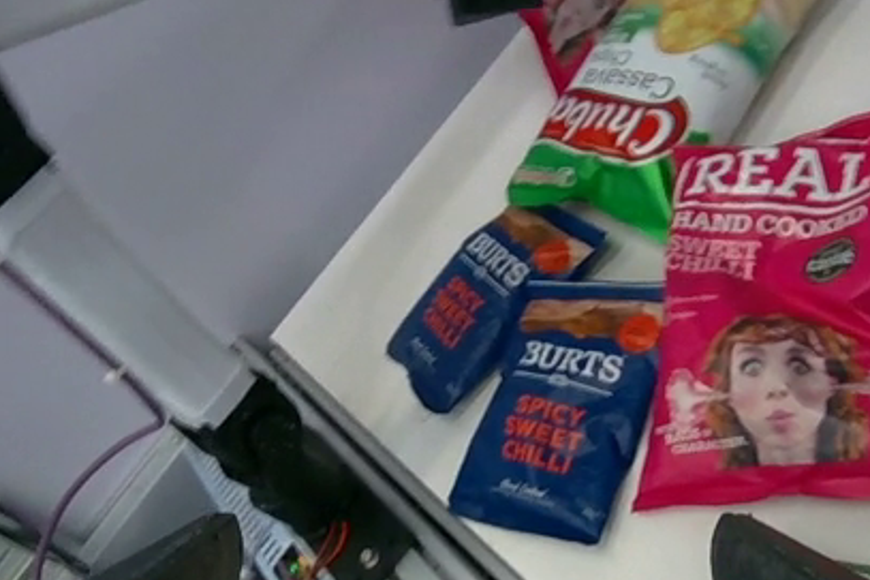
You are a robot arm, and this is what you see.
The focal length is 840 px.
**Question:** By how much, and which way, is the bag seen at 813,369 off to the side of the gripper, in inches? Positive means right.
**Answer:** 7.4

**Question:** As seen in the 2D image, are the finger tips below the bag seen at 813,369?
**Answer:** yes

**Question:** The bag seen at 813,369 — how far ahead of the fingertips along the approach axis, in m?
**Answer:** 0.238

